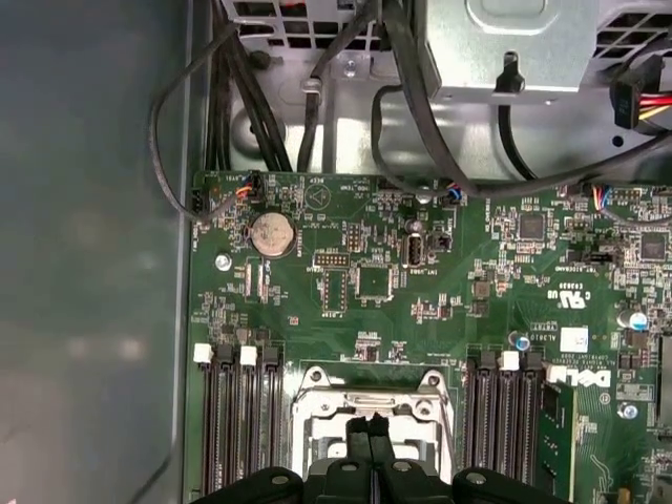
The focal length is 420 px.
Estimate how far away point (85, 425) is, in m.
0.12
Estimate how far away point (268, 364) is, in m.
0.18
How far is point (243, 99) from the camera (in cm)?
20.8
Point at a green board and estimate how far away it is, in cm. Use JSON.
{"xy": [507, 267], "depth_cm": 19.7}
